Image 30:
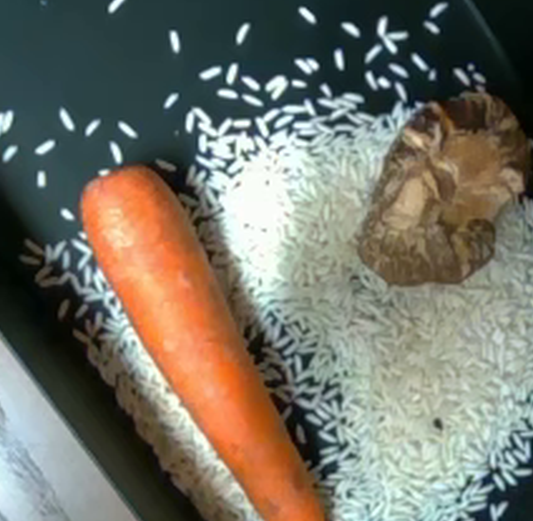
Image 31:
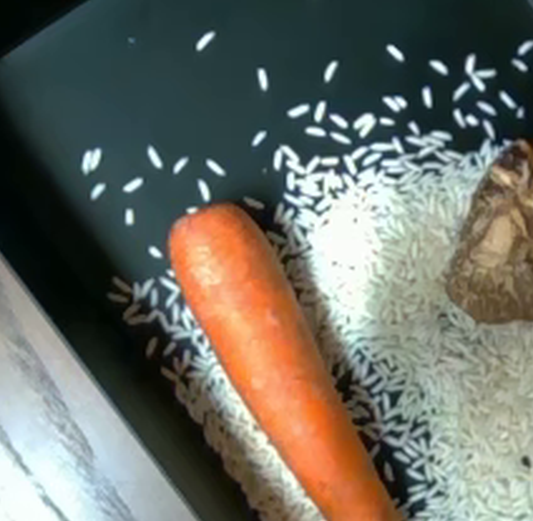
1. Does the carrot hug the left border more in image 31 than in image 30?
no
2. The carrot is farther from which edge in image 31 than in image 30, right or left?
left
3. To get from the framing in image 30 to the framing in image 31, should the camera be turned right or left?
left
